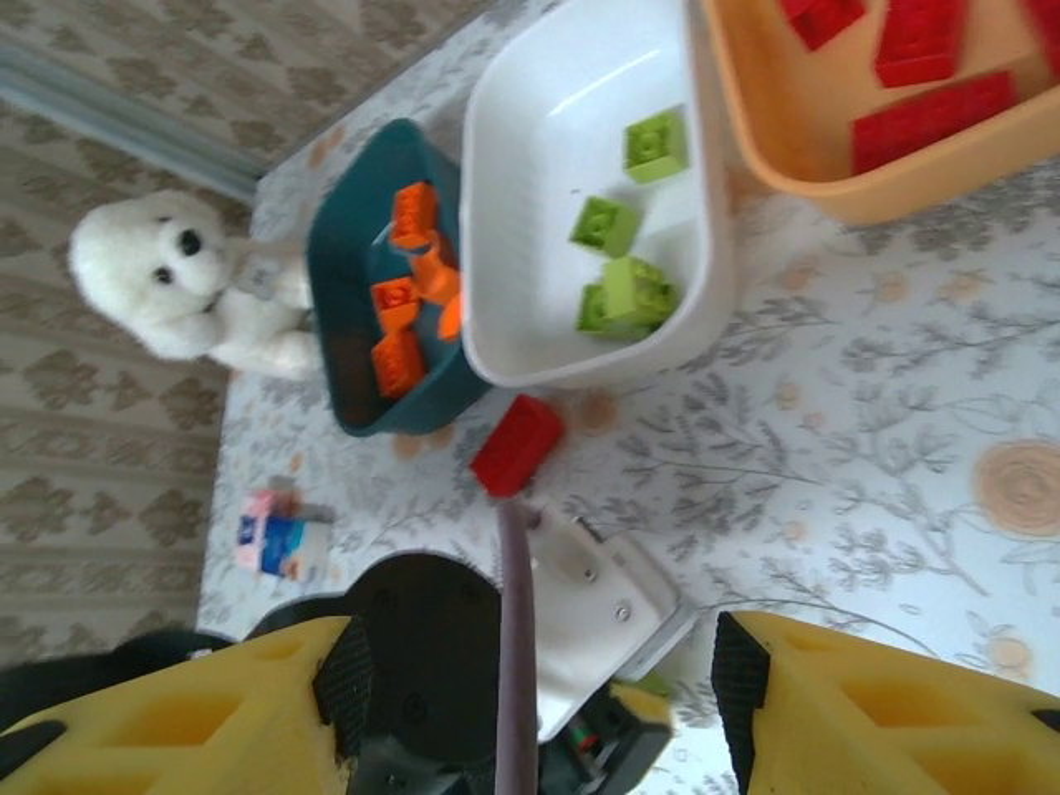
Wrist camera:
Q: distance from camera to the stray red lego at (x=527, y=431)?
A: 41.4 centimetres from the camera.
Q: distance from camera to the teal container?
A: 59.0 centimetres from the camera.
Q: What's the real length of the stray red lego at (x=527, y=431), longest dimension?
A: Roughly 6.9 centimetres.
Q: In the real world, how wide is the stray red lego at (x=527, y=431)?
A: Best guess: 3.7 centimetres.
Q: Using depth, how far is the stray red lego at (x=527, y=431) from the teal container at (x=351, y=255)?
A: Somewhere around 28.3 centimetres.
